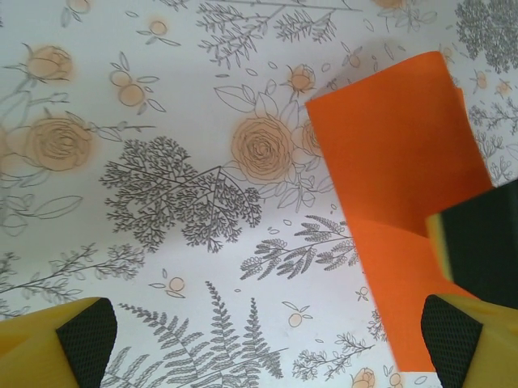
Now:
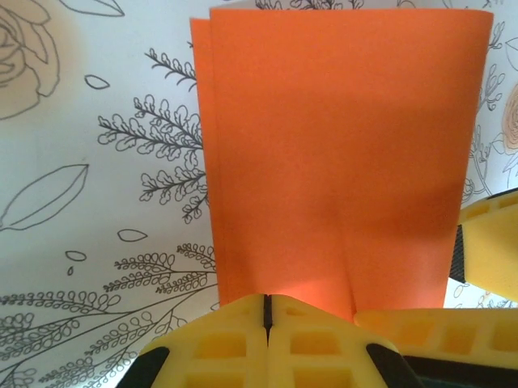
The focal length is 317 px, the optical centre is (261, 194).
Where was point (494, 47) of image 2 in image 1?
[499, 148]
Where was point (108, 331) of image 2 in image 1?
[339, 243]
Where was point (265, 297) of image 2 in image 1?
on the gripper
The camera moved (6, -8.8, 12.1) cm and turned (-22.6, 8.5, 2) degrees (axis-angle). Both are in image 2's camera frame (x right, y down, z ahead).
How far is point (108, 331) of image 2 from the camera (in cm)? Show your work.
Same point in image 1: (339, 243)
Lens distortion: small
Corrected for the turn = (339, 243) rotated by (22.6, -8.5, -2) degrees = (290, 114)
Disparity in y = 114 - 331 = -217 px
Pixels from centre = 114 - 194 = -80 px
Depth = (focal length × move down - pixels from centre × move ahead) / disparity = (317 × (-8.8) - (-80) × 12.1) / (-217) = (-2789.6 - (-968)) / (-217) = -1821.6 / (-217) = 8.4 cm
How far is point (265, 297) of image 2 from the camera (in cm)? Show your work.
Same point in image 1: it moves with the camera, so can't triangulate
Depth ≈ 8.8 cm
